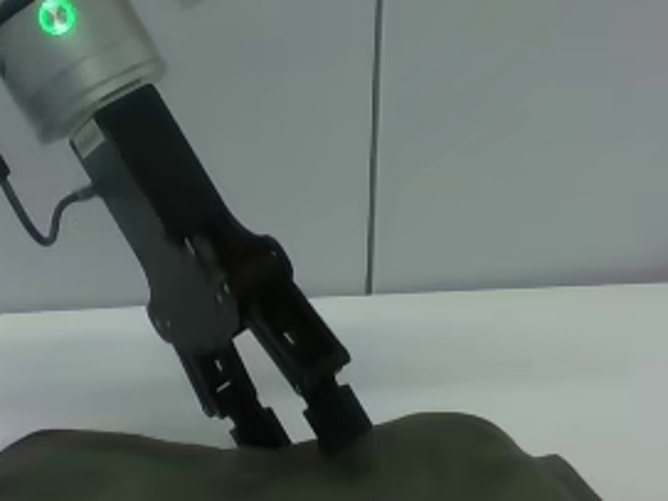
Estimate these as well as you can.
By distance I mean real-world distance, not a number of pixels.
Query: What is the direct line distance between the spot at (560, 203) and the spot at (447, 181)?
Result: 0.072 meters
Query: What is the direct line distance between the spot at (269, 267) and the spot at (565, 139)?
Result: 0.344 meters
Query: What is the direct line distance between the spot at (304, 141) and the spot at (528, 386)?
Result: 0.191 meters
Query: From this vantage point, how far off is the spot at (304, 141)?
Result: 0.816 meters
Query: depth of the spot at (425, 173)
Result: 0.843 meters
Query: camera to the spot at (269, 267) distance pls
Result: 0.565 meters
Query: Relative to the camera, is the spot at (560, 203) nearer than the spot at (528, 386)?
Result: nope
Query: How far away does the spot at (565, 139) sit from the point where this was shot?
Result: 0.863 meters
